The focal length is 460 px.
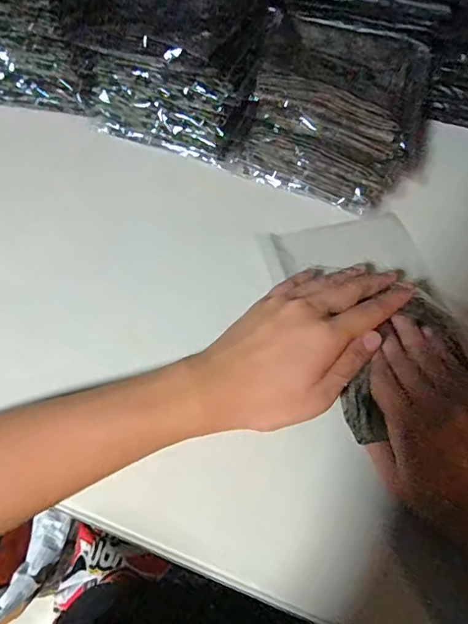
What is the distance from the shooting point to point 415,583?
0.313 metres

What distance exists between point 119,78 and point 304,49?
16.1 cm

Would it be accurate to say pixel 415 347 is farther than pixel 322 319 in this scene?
Yes

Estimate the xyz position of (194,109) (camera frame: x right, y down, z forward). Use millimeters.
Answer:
(-34, -173, 392)

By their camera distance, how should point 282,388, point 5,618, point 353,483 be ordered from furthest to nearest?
point 5,618, point 353,483, point 282,388

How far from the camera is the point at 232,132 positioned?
1.323 feet

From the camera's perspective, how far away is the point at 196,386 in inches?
12.01

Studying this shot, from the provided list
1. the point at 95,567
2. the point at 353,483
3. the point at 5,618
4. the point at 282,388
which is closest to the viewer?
the point at 282,388

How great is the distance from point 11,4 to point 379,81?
12.13 inches

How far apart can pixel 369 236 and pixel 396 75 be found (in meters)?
0.137

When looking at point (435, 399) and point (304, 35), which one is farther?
point (304, 35)

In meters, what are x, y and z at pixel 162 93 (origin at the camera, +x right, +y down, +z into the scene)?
(-0.061, -0.187, 0.393)

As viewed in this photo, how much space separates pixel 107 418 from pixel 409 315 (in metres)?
0.235

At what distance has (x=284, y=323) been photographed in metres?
0.311

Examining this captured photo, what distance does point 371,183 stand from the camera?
1.281 feet

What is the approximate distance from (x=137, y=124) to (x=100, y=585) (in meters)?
0.457

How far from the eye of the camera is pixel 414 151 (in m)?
0.448

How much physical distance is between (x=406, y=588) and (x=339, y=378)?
152 millimetres

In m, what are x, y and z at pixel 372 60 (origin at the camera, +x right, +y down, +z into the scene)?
(0.120, -0.218, 0.398)

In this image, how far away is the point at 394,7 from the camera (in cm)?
39.9

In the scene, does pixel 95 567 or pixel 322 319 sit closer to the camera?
pixel 322 319

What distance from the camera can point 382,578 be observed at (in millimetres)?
318

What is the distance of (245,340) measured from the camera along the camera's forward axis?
0.313 meters
